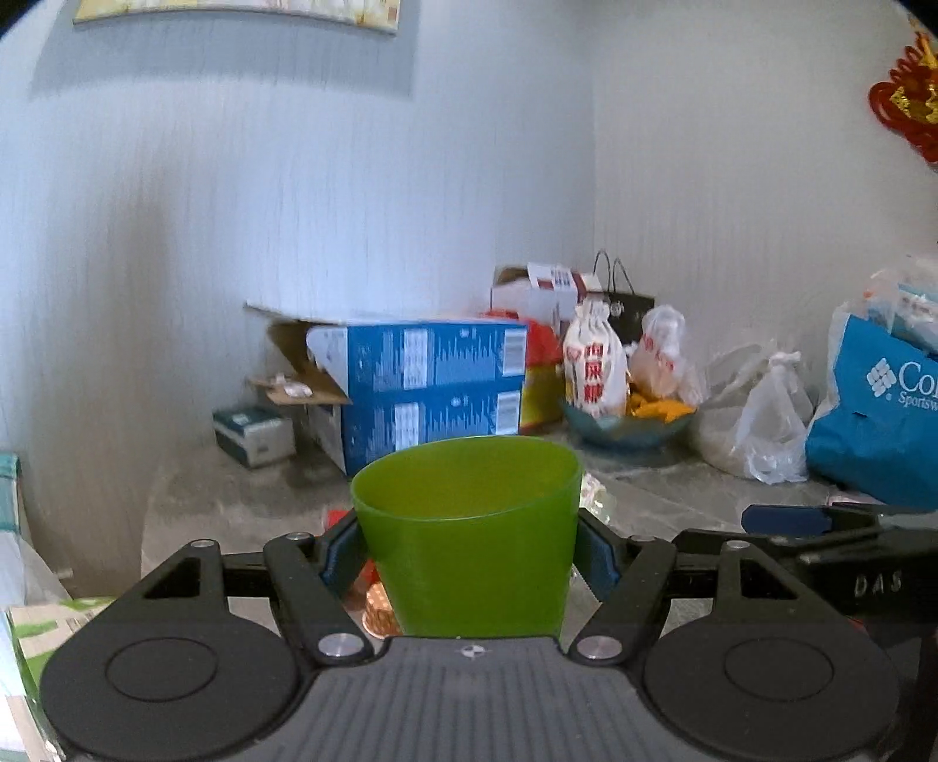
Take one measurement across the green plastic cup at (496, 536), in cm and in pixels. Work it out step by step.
Real size: about 6.0 cm
Opposite edges: (365, 536), (574, 536)
Apparent size = 574 - 365 = 209 px
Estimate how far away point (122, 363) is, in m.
0.541
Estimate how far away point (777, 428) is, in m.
0.570
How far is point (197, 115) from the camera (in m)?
0.502
